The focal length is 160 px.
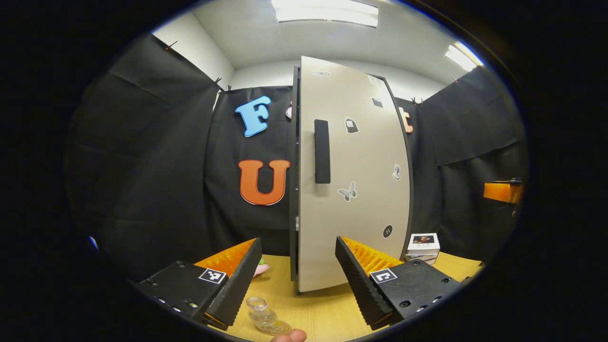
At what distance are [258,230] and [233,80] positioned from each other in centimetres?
159.5

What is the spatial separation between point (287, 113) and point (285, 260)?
0.996 meters

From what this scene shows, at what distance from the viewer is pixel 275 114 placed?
91.2 cm

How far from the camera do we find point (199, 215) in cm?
70.9

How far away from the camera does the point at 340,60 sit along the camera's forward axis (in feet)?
3.896

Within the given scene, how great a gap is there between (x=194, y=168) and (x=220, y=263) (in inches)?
33.42

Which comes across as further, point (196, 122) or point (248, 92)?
point (248, 92)

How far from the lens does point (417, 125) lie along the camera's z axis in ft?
2.925

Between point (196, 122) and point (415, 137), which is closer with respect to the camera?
point (196, 122)

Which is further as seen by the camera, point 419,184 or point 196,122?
point 419,184

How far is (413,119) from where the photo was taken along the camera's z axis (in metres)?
0.907

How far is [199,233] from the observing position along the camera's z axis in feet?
2.238

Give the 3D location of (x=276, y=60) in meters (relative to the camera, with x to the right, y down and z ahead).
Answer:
(-0.294, -1.399, 1.202)

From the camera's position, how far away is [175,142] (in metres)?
0.587

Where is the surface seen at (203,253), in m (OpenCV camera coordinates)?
(-0.620, 0.566, 0.663)

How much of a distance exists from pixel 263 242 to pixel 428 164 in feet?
4.222

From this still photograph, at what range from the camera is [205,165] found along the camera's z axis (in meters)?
0.798
